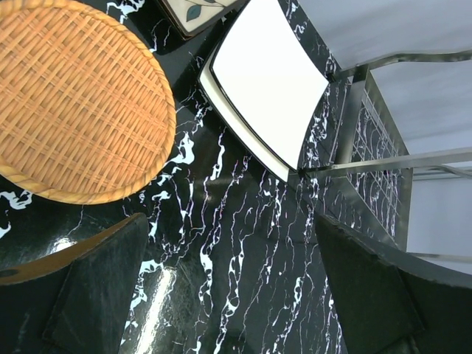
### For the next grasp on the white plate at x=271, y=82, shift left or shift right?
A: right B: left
A

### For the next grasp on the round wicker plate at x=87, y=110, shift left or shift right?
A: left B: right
A

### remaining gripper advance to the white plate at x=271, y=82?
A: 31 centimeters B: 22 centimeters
A

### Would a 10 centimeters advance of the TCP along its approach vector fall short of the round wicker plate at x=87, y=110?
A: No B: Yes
B

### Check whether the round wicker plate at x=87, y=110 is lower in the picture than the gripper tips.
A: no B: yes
A

